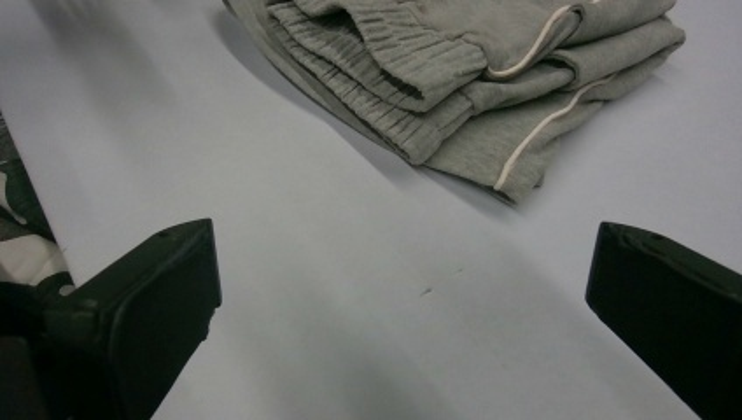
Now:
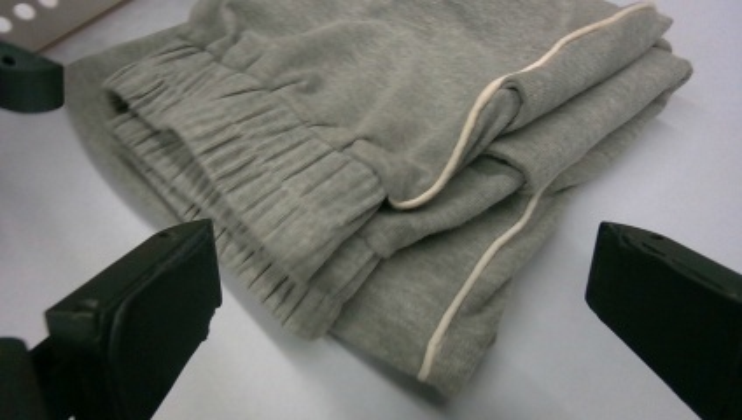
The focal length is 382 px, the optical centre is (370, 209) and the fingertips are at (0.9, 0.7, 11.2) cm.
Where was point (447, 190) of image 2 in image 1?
[524, 71]
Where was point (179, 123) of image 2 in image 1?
[344, 2]
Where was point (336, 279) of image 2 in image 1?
[444, 118]
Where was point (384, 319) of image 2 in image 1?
[469, 155]
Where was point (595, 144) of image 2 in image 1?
[620, 69]
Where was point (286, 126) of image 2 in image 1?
[411, 23]
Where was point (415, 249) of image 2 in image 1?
[492, 116]
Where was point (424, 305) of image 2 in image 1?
[500, 145]
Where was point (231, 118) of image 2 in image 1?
[377, 8]
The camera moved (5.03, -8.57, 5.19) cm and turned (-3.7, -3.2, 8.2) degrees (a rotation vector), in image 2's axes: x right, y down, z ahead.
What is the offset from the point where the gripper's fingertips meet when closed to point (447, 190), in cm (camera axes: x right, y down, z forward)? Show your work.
Same point in image 1: (524, 71)
Lens distortion: small
With the camera's turn undone = (524, 71) rotated by (3.7, 3.2, -8.2) degrees = (530, 15)
Shift in y = 15 − 190 = -175 px
Pixels from centre = 15 − 209 = -194 px
Depth = (focal length × move down − pixels from centre × move ahead) / shift = (382 × (-8.57) − (-194) × 5.19) / (-175) = (-3273.74 − (-1006.86)) / (-175) = -2266.88 / (-175) = 13.0 cm
Right of the camera = (x − centre x) × depth / focal length = (447 − 370) × 13.0 / 382 = 2.6 cm
Down from the camera = (y − centre y) × depth / focal length = (190 − 209) × 13.0 / 382 = -0.6 cm
Offset = (right, down, depth) − fingertips = (2.6, -0.6, 13.0) − (0.9, 0.7, 11.2) = (1.7, -1.3, 1.8) cm
Is that point where the fingertips would close? no
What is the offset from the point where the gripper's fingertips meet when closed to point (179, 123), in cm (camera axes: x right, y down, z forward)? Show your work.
Same point in image 1: (344, 2)
Lens distortion: small
With the camera's turn undone = (344, 2) rotated by (3.7, 3.2, -8.2) degrees = (333, -25)
Shift in x = 333 − 179 = 154 px
Pixels from centre = 333 − 370 = -37 px
Depth = (focal length × move right − pixels from centre × move ahead) / shift = (382 × 5.03 − (-37) × 5.19) / 154 = (1921.46 − (-192.03)) / 154 = 2113.49 / 154 = 13.7 cm
Right of the camera = (x − centre x) × depth / focal length = (179 − 370) × 13.7 / 382 = -6.8 cm
Down from the camera = (y − centre y) × depth / focal length = (123 − 209) × 13.7 / 382 = -3.1 cm
Offset = (right, down, depth) − fingertips = (-6.8, -3.1, 13.7) − (0.9, 0.7, 11.2) = (-7.7, -3.8, 2.5) cm
Is that point where the fingertips would close? no
